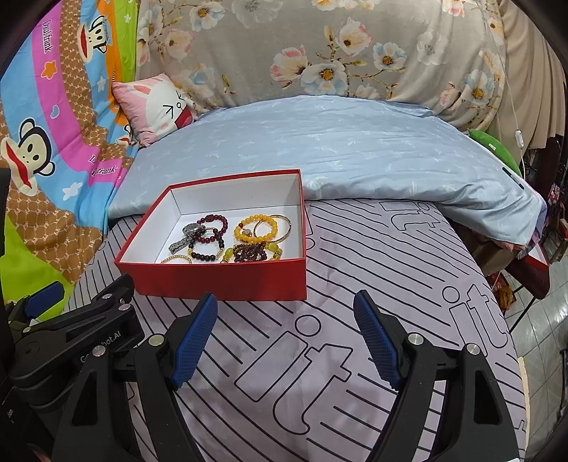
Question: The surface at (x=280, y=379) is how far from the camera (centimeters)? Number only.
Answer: 17.0

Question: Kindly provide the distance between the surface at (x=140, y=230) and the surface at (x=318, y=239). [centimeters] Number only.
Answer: 25.1

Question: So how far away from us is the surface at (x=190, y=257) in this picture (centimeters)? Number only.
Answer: 29.3

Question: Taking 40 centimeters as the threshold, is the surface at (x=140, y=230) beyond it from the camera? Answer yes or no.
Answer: no

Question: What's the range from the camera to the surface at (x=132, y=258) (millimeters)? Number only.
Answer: 241

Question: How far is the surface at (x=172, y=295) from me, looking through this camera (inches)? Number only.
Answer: 9.4

